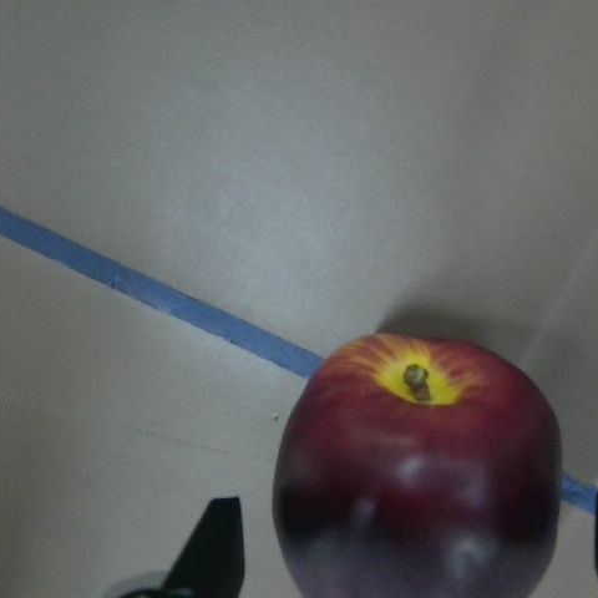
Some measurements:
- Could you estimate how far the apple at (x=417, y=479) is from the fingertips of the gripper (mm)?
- 38 mm
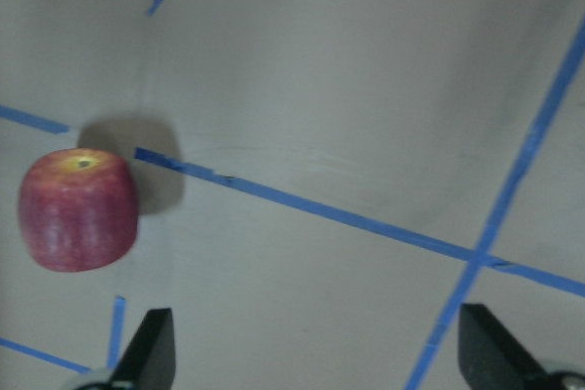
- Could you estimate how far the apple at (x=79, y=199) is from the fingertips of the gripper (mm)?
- 185 mm
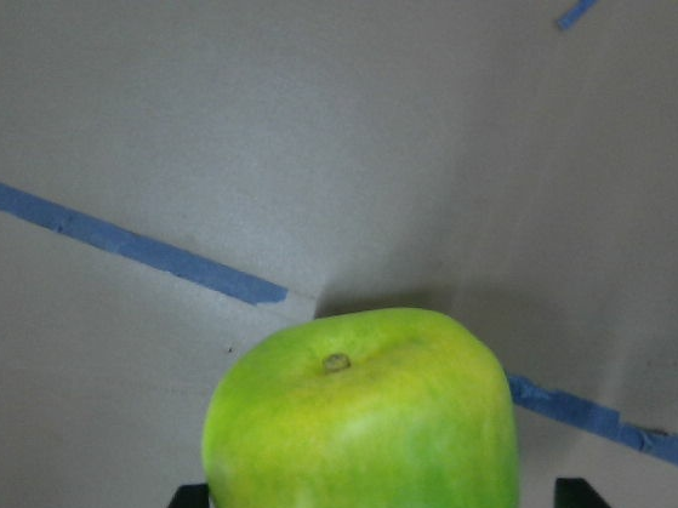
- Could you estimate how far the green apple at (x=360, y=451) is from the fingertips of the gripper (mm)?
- 52 mm
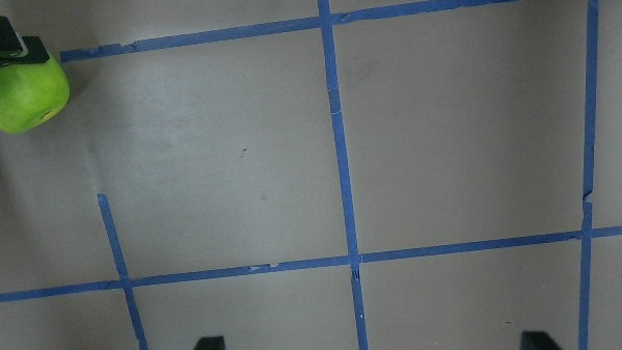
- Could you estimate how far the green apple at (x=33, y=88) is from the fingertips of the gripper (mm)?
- 362 mm
